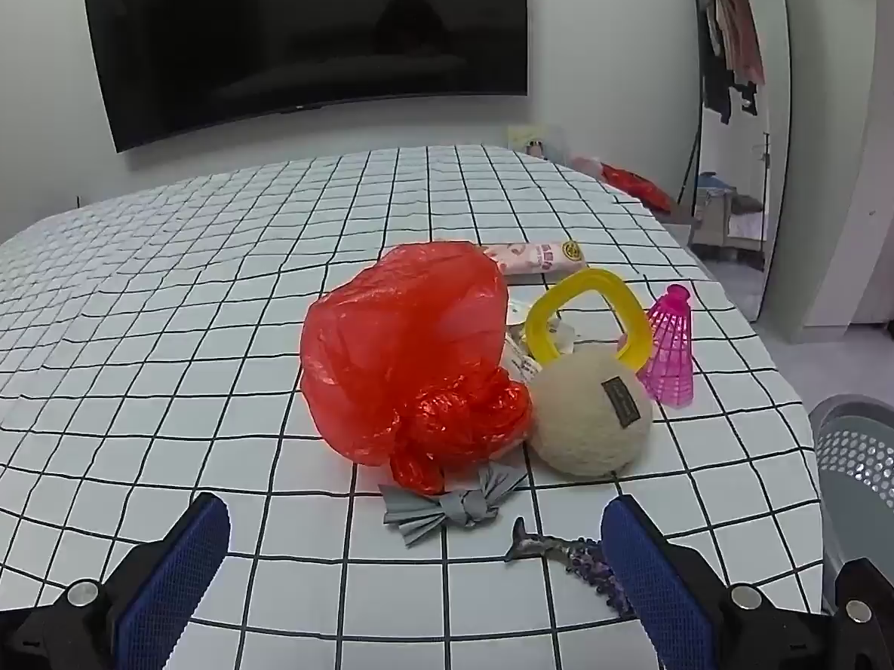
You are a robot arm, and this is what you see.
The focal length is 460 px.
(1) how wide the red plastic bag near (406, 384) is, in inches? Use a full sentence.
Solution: The physical width of the red plastic bag near (406, 384) comes out to 3.9 in.
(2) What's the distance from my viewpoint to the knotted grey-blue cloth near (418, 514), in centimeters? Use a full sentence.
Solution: The knotted grey-blue cloth near (418, 514) has a depth from the camera of 20.6 cm.
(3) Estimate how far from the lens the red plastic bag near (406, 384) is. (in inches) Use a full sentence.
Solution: In this image, the depth of the red plastic bag near (406, 384) is roughly 7.8 in.
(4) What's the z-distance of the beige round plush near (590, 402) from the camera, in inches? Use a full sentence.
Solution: From the viewpoint of this photo, the beige round plush near (590, 402) is 8.2 in away.
